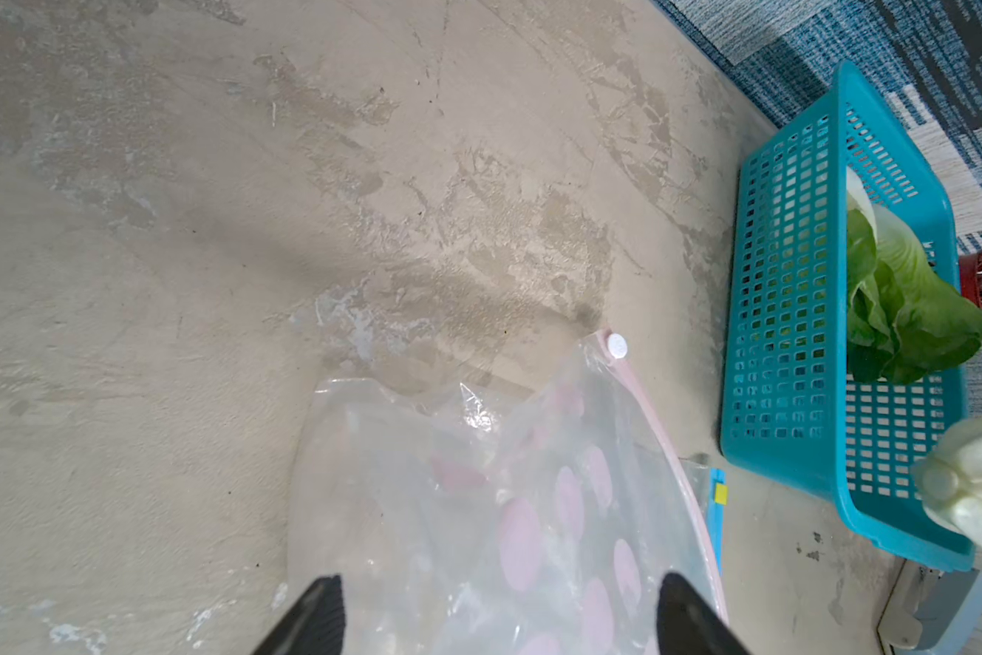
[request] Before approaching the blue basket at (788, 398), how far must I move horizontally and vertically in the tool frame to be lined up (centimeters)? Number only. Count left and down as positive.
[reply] (-20.7, 12.5)
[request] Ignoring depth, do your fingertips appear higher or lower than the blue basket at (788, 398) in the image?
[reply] lower
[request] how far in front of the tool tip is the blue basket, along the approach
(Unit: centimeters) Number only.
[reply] 23.1
